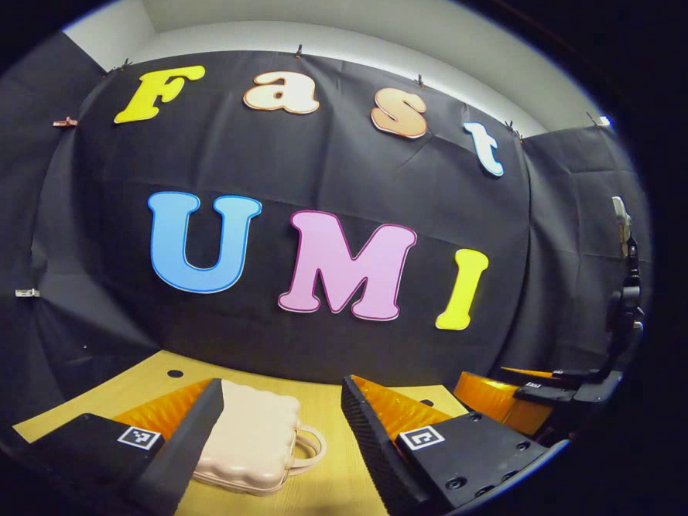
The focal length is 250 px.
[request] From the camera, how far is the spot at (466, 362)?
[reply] Roughly 87.7 centimetres
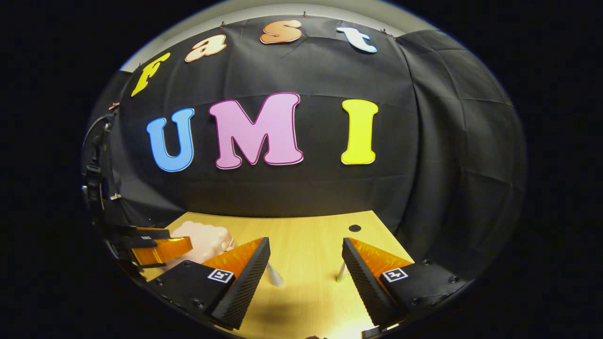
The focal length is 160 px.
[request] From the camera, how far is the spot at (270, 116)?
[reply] Roughly 51.9 centimetres
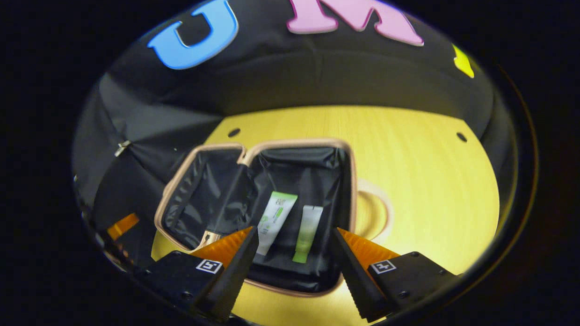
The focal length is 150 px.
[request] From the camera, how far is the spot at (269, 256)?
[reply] Roughly 22.0 centimetres
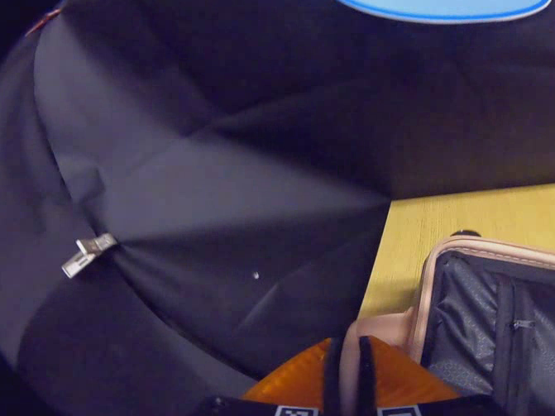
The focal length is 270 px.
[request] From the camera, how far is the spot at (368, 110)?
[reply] Roughly 30.7 centimetres
